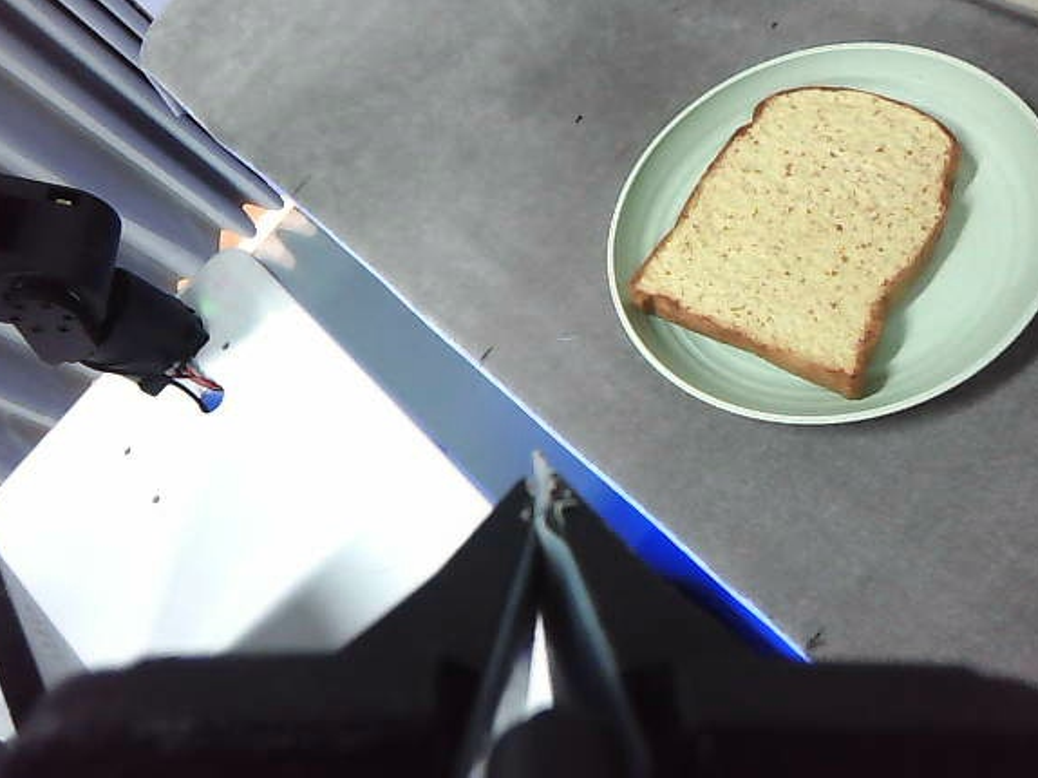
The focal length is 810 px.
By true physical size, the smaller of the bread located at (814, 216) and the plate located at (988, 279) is the bread.
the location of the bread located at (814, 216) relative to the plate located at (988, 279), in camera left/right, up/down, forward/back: 6 cm to the left, 3 cm up and 3 cm forward
